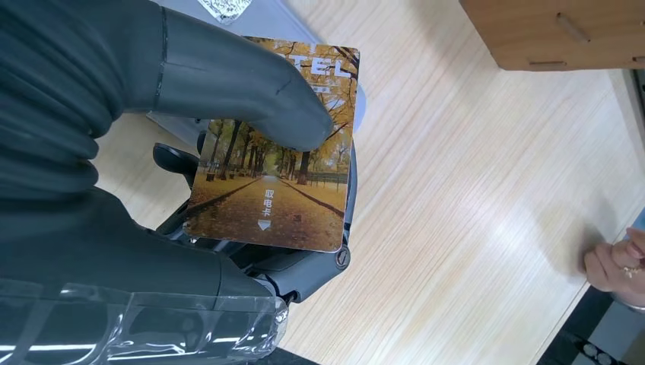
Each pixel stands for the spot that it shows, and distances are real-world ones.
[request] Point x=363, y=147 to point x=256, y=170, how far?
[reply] 12.1 cm
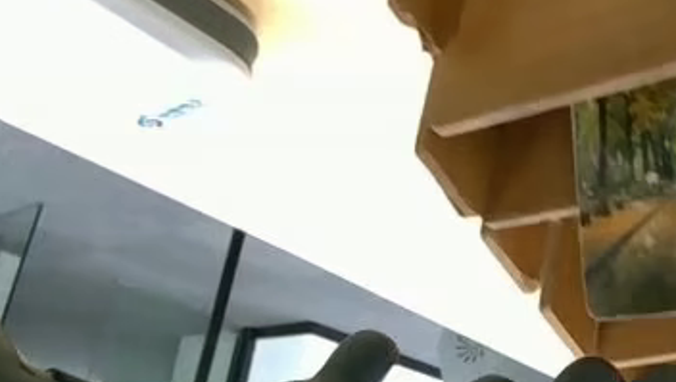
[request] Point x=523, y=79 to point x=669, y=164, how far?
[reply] 3.0 cm
